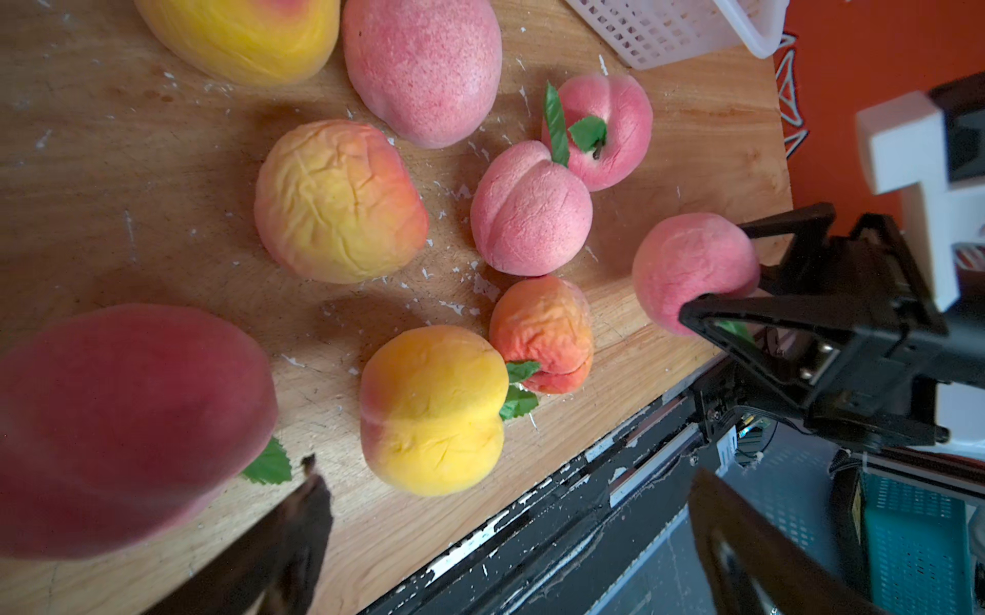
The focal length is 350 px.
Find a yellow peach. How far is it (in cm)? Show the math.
Pixel: (436, 378)
Edge pixels: (360, 410), (498, 410)
Size in pixels = 498 - 360 = 138 px
Actual size ≈ 6.5 cm
Depth = focal length × actual size / size in pixels = 350 × 6.5 / 138 = 16.5 cm
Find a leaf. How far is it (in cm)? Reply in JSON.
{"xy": [268, 470], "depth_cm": 15.0}
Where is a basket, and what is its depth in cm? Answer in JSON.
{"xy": [658, 33], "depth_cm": 26.9}
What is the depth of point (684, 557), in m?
0.36
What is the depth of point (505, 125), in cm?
25.4
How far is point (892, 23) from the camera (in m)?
0.46
